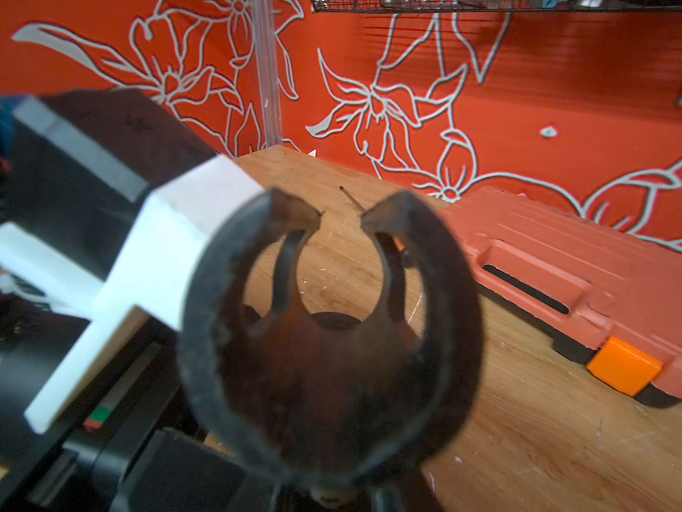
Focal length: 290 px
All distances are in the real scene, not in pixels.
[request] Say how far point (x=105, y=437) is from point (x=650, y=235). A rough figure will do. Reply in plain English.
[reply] Close to 24 inches.
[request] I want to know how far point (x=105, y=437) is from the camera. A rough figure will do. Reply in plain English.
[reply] Estimated at 3 inches.
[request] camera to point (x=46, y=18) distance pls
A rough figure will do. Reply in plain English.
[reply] Roughly 16 inches from the viewpoint.
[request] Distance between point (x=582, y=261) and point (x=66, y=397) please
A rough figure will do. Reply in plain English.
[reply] It's about 16 inches.
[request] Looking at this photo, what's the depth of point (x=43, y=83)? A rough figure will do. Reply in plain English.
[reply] 17 inches.
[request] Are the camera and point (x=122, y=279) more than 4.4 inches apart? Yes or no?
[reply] no
